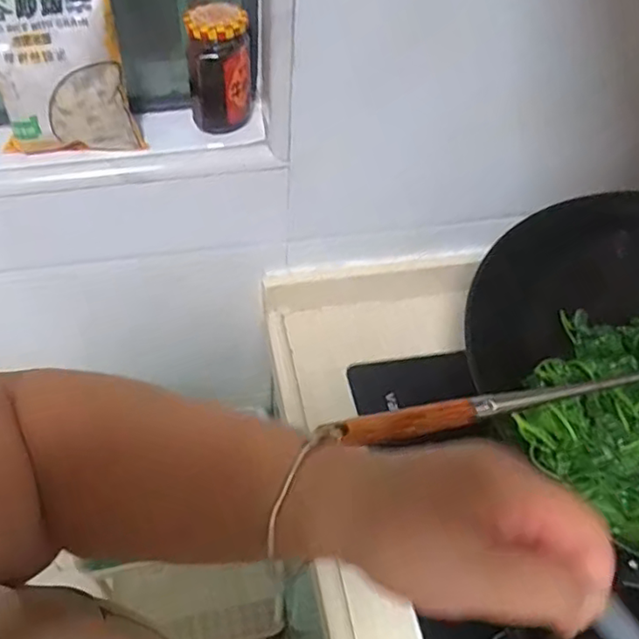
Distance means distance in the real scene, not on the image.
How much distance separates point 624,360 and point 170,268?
0.484 metres

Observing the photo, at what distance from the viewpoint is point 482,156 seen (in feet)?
2.238

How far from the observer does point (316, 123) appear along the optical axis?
599 mm

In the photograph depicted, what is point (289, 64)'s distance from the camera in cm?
54.8

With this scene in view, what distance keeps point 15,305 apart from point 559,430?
60.0 centimetres

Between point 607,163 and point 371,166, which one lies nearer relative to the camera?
point 371,166

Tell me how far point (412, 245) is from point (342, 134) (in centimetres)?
18.0

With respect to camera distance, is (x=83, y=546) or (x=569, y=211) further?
(x=569, y=211)

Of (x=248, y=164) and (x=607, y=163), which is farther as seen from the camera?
(x=607, y=163)

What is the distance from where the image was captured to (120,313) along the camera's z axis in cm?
72.4

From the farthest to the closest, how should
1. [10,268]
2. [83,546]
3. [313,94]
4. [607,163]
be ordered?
[607,163]
[10,268]
[313,94]
[83,546]

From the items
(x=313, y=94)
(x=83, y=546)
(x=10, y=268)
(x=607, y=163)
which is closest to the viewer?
(x=83, y=546)

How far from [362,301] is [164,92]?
345mm

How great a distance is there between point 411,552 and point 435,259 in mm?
563

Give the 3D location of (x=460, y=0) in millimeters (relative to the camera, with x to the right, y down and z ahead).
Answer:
(121, -280, 549)

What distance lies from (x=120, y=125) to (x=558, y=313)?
0.483 meters

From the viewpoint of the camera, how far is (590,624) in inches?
9.01

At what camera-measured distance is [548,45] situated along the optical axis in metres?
0.614

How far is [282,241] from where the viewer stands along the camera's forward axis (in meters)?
0.695

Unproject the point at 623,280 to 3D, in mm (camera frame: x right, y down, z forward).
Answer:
(300, -39, 637)

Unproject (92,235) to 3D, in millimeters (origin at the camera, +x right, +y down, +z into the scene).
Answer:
(-249, -92, 638)

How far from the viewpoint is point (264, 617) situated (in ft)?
3.892

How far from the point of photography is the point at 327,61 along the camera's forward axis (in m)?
0.552
